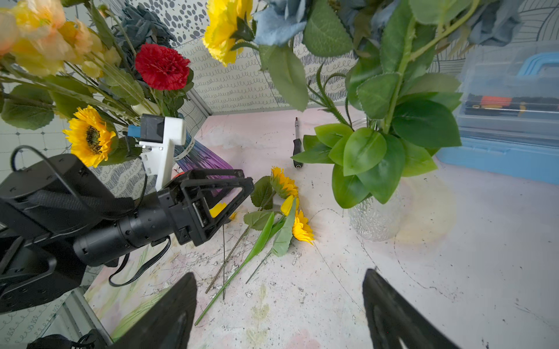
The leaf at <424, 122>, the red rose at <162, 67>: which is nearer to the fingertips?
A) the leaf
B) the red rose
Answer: A
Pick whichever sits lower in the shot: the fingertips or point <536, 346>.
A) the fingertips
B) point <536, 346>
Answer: B
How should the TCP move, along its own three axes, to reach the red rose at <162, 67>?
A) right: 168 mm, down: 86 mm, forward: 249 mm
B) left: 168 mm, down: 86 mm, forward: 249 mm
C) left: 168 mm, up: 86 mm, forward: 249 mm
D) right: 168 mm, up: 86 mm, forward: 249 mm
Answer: C
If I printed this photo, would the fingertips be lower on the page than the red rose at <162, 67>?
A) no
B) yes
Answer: B
